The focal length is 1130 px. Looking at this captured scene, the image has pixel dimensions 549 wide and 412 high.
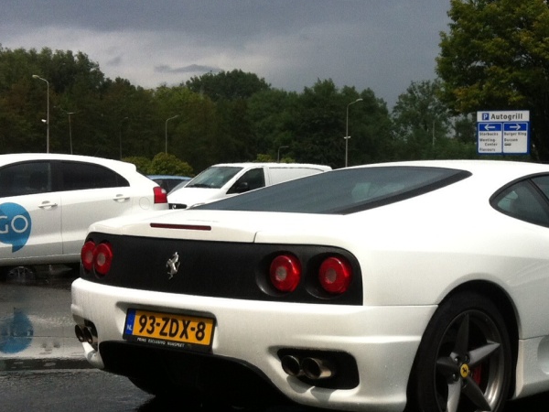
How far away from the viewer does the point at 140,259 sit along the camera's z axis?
17.2ft

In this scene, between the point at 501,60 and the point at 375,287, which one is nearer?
the point at 375,287

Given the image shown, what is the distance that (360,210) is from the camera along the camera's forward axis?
5.06 m

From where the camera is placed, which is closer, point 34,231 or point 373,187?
point 373,187

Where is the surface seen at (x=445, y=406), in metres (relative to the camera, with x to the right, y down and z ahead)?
(0.75, 0.88, 4.91)

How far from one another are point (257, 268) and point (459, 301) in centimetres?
90

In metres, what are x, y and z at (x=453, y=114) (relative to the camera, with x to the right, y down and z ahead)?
(7.18, -3.67, 45.29)

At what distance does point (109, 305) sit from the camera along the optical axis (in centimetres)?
526

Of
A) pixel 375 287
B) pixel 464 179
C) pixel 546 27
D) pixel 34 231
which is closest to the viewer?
pixel 375 287

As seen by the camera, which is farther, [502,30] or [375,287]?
[502,30]

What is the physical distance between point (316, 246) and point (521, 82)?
124 ft

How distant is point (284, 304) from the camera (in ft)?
15.3

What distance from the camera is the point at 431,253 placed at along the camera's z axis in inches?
190

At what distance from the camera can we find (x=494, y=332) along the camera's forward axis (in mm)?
5102

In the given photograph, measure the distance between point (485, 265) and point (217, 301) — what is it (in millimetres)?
1216

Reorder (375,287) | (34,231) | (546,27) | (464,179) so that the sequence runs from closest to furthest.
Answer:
1. (375,287)
2. (464,179)
3. (34,231)
4. (546,27)

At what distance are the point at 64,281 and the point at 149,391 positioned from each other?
26.9 ft

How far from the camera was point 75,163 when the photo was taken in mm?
14590

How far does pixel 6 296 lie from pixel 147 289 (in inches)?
282

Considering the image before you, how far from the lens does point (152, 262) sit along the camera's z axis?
17.0ft

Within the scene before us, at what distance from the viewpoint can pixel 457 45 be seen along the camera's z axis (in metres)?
42.5

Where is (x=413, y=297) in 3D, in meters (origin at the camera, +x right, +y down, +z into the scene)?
(0.58, 0.38, 4.68)

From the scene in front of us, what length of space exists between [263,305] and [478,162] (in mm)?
1758
